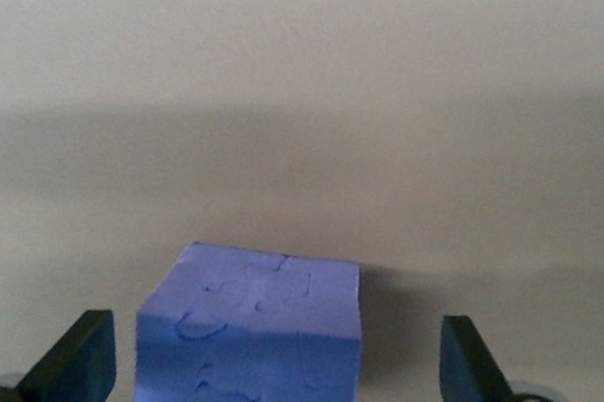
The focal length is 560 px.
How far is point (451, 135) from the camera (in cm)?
18.3
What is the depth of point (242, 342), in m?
0.141
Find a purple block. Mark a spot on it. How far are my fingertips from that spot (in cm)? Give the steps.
Where the fingertips would meet: pixel (278, 342), depth ≈ 16.4 cm
Purple block: pixel (249, 334), depth ≈ 13.9 cm
Forward = object depth - fingertip depth = 13.9 - 16.4 = -2.5 cm
Right of the fingertips ≈ -0.6 cm
Down from the fingertips ≈ -1.2 cm
Total distance = √(forward² + right² + down²) = √((-2.5)² + (-0.6)² + (-1.2)²) = 2.8 cm
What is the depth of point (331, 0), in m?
0.175
